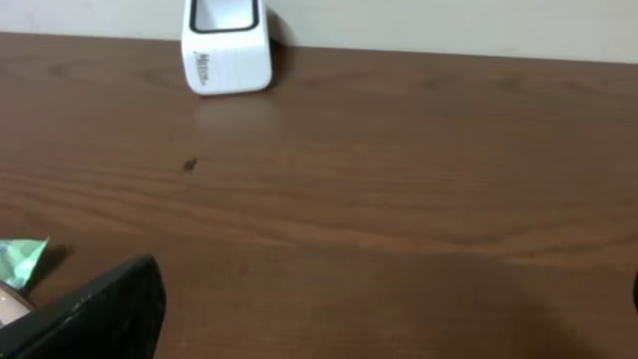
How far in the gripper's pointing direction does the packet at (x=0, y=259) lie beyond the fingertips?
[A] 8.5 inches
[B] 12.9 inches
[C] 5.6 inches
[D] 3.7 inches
[C] 5.6 inches
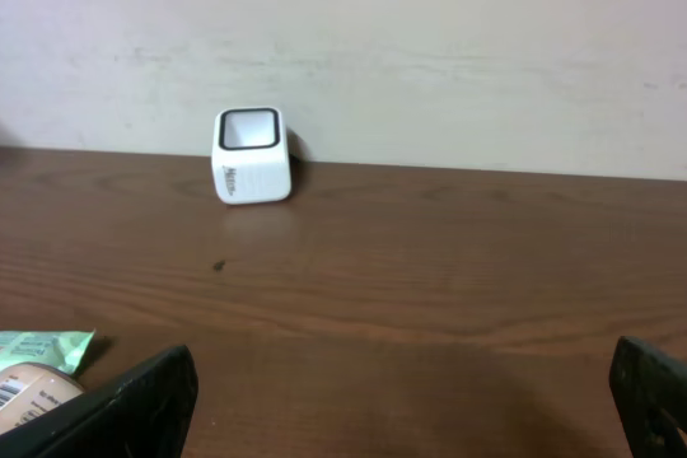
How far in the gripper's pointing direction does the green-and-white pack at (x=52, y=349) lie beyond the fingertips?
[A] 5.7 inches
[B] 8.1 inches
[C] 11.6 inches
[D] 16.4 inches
[A] 5.7 inches
